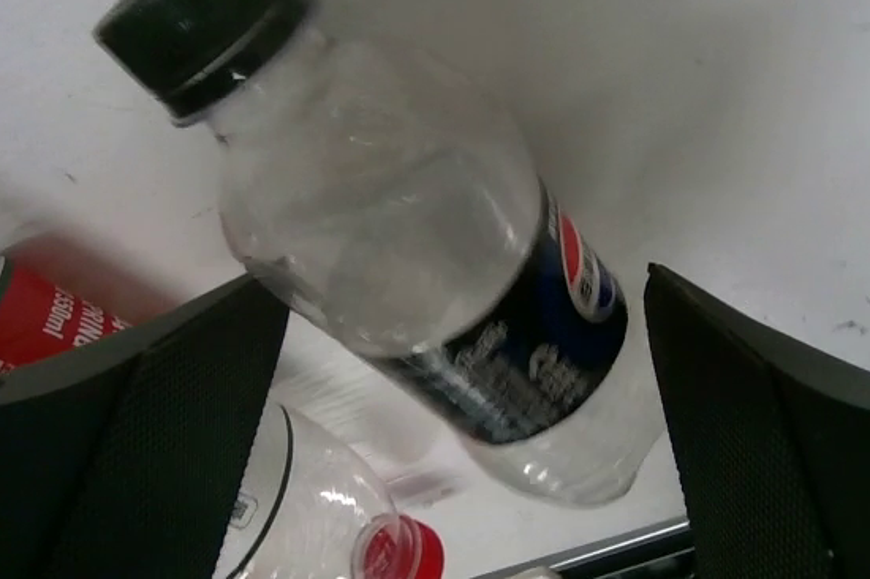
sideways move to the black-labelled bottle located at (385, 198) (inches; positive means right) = -0.4
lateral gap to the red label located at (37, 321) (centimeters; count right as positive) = -9.9
